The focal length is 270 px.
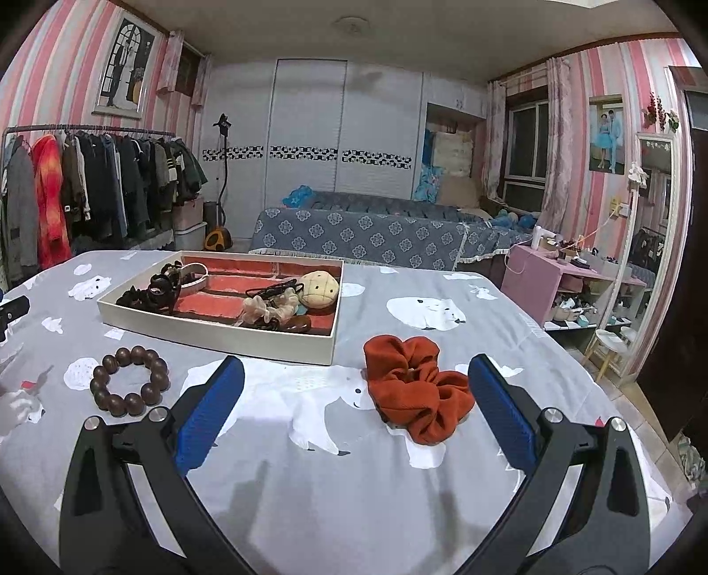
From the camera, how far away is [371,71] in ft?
9.125

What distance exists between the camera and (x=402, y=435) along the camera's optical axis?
0.182 meters

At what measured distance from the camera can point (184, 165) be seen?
6.765 ft

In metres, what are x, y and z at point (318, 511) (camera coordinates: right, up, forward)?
(-0.021, -0.137, 0.119)

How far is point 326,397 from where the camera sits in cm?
21.6

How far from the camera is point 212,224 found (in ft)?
9.922

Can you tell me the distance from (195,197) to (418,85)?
307.7 centimetres

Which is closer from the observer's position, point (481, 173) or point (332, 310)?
point (332, 310)

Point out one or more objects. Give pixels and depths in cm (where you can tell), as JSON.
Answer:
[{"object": "shallow white tray", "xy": [213, 329], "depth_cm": 24.8}, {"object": "orange-red scrunchie", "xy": [416, 389], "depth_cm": 18.9}, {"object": "dark wooden bead bracelet", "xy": [130, 380]}, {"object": "pink side table", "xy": [570, 278], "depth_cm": 133.4}]

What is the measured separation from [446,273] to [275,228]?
120.9 centimetres

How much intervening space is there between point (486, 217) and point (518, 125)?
54.74 inches

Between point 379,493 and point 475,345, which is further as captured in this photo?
point 475,345

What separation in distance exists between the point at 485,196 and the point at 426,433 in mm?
3577

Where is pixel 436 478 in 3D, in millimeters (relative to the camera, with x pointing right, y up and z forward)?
(56, -133, 143)

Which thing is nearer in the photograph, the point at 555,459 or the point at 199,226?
the point at 555,459

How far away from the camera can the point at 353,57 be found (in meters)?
2.684

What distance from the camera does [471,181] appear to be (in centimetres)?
332.9

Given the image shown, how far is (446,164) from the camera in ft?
11.060
